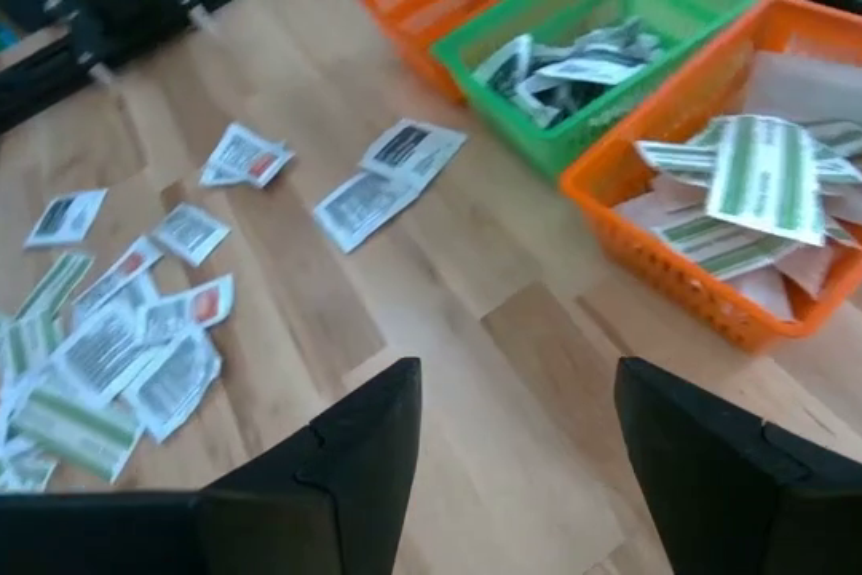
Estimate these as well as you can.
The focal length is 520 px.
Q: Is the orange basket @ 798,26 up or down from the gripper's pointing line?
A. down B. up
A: B
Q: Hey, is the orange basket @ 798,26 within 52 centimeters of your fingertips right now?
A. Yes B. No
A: A
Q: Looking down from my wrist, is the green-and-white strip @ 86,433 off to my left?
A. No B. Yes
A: B
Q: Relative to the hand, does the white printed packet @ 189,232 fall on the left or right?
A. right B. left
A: B
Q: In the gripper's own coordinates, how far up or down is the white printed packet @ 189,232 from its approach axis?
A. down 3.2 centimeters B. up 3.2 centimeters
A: A
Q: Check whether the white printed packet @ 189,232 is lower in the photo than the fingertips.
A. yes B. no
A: B
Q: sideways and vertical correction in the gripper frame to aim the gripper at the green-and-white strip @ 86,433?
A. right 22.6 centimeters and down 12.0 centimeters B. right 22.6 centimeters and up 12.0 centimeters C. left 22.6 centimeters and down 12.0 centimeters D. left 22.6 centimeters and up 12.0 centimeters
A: C
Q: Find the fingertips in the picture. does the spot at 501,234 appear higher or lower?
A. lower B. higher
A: B
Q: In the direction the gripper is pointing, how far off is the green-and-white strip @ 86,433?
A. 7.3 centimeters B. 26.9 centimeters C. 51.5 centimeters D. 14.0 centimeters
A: D
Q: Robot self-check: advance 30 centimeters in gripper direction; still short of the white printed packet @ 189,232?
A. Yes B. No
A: B
